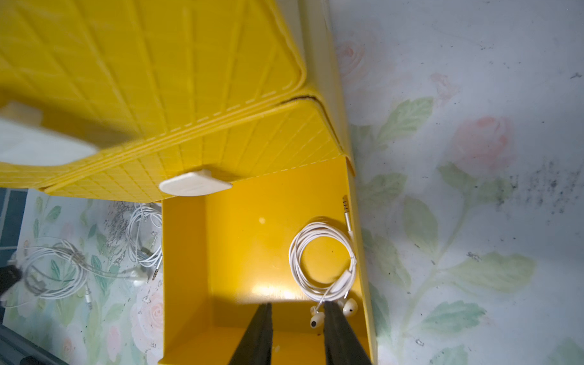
**Is the spot at (386, 184) at less than 0.08 metres from the camera? Answer yes or no.**
no

**What is the depth value of the spot at (327, 118)?**
0.092 metres

**Is the spot at (221, 88) in front of the spot at (364, 341), as seen from the camera? Answer yes or no.**
yes

